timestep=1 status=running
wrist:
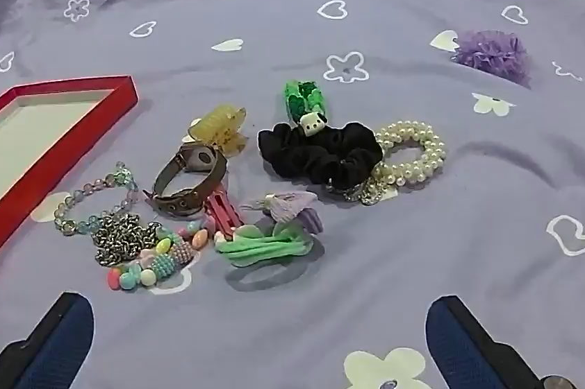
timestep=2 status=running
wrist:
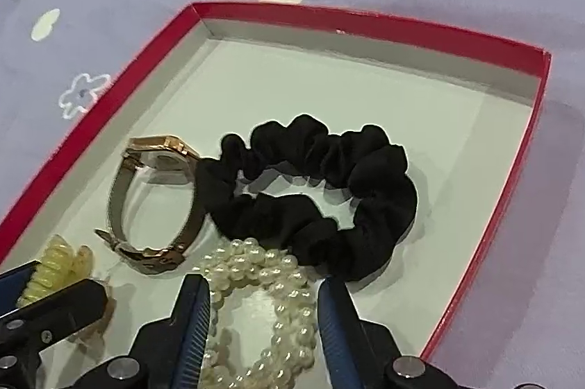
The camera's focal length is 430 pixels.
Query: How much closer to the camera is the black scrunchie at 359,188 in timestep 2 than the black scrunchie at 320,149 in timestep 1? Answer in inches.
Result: 5.4 inches
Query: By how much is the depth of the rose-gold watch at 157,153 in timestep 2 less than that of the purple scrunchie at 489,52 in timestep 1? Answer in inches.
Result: 5.9 inches
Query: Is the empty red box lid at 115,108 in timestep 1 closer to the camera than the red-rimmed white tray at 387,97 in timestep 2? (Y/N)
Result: N
